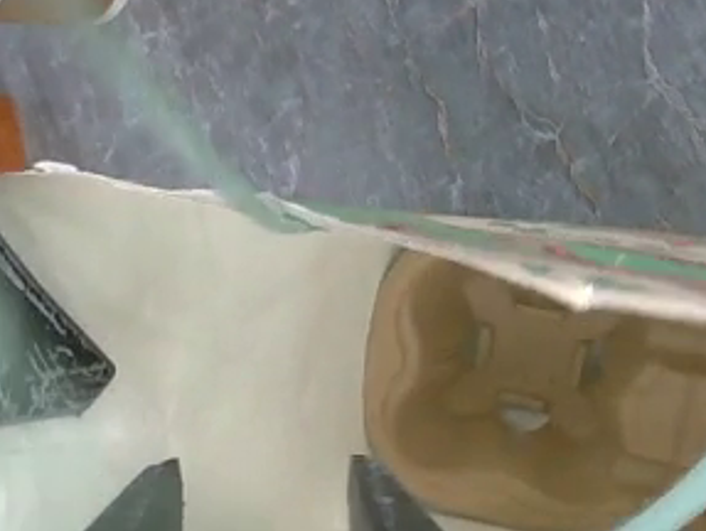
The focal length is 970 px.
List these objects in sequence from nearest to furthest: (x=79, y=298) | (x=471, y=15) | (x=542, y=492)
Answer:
(x=79, y=298) → (x=542, y=492) → (x=471, y=15)

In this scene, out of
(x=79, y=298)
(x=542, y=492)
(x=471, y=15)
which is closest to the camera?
(x=79, y=298)

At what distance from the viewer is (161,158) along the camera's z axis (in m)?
0.543

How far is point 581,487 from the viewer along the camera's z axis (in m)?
0.345

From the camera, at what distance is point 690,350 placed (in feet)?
1.147

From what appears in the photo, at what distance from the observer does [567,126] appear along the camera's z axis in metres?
0.415

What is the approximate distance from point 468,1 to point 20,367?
315mm

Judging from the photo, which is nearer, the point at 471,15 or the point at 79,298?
the point at 79,298

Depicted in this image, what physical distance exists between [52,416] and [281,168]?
322 mm

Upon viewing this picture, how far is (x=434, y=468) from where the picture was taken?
13.56 inches

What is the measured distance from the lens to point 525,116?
1.394ft

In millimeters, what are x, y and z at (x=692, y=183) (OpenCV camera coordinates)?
(130, -31, 388)

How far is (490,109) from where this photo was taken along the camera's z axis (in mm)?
433

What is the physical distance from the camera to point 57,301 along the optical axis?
187 millimetres

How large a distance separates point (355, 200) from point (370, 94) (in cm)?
5.0

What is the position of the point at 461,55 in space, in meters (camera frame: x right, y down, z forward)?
(0.047, -0.091, 0.440)

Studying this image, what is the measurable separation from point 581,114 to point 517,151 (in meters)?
0.031

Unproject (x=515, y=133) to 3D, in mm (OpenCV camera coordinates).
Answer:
(69, -55, 427)

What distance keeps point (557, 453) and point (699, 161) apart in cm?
12.8

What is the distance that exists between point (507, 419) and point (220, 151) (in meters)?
0.235

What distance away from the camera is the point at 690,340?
13.77 inches
